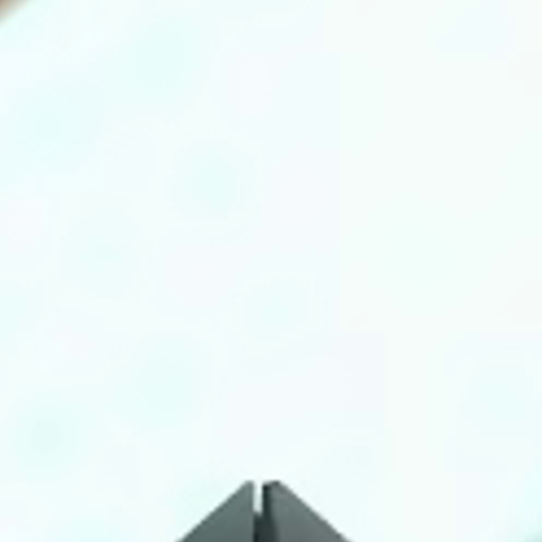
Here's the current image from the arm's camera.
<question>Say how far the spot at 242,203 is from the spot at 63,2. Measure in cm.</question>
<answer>About 17.5cm</answer>
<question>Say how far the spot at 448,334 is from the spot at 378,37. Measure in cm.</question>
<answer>About 15.9cm</answer>
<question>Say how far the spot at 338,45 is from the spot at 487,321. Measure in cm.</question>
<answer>About 16.6cm</answer>
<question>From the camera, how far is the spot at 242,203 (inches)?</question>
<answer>About 21.2in</answer>
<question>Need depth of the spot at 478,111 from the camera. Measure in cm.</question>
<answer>About 50.0cm</answer>
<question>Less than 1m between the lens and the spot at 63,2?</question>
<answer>Yes</answer>
